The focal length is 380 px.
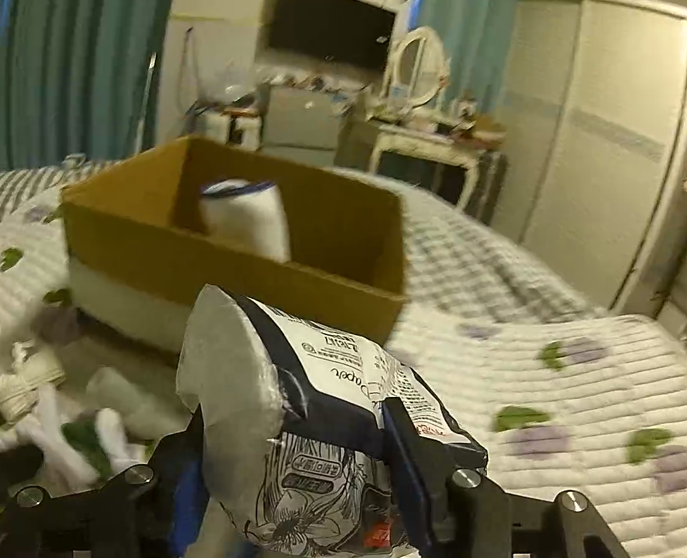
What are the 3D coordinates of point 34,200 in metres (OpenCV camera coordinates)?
(-0.388, -0.110, 0.362)

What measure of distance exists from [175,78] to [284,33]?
0.640m

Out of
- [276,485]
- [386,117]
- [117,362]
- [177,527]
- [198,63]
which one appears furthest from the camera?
[386,117]

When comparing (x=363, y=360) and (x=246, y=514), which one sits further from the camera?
(x=363, y=360)

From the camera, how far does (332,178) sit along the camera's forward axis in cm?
34.4

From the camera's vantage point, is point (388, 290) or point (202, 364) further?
point (388, 290)

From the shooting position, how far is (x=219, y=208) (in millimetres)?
204

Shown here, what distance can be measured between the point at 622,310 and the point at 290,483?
2.277 metres

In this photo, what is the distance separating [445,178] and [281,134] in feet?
4.022

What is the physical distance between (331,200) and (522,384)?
23.7cm

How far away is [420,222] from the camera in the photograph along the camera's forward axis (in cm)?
55.8

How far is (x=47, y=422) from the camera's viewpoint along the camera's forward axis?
0.127 meters

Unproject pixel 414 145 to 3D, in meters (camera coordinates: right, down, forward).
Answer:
(0.406, -0.743, 2.017)

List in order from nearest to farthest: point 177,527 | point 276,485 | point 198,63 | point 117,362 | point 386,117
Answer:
point 177,527 → point 276,485 → point 117,362 → point 198,63 → point 386,117

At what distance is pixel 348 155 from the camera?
214.0 cm

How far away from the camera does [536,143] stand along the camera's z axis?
7.271 ft

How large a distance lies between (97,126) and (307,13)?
1304 mm

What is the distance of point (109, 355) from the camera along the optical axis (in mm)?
231

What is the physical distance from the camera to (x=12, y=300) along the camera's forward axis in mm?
236

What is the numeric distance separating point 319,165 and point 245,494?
1.963 metres

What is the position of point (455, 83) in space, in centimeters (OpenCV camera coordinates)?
(78.1, -132.3, 228.3)

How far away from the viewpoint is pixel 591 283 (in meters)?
1.909

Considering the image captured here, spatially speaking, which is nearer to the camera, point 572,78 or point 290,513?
point 290,513
